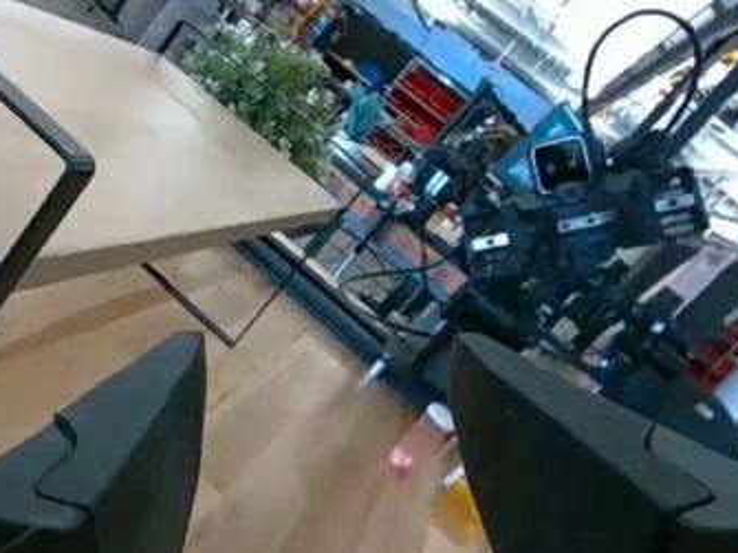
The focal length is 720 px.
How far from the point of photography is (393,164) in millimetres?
2313

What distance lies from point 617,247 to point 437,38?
3562 mm

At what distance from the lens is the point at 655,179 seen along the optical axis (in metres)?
0.654

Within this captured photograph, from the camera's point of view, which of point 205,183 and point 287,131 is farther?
point 287,131

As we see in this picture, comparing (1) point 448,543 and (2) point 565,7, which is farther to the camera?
(2) point 565,7

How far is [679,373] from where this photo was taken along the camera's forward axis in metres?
1.638

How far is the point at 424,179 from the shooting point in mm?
2002

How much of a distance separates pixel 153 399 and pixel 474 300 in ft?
2.216

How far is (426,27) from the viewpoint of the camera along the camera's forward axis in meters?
3.967

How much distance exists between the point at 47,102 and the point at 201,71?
37.2cm

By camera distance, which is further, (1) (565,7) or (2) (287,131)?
(1) (565,7)

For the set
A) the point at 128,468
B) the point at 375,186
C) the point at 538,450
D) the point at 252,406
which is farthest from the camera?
the point at 375,186

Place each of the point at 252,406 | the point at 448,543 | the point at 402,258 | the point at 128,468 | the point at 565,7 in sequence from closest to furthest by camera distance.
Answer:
1. the point at 128,468
2. the point at 252,406
3. the point at 448,543
4. the point at 402,258
5. the point at 565,7

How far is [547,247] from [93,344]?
16.83 inches

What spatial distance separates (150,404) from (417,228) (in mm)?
1804

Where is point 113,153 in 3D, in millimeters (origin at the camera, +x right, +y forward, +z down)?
(-104, 278, -50)

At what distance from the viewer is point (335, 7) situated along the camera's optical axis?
3966mm

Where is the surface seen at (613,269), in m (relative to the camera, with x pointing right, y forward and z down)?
(0.209, 0.654, -0.007)

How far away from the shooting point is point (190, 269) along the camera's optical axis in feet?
2.125

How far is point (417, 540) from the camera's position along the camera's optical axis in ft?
1.732

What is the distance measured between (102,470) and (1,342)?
35.8 cm

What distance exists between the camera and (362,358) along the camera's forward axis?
0.769 metres

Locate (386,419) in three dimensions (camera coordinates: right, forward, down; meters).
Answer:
(0.014, 0.678, 0.132)
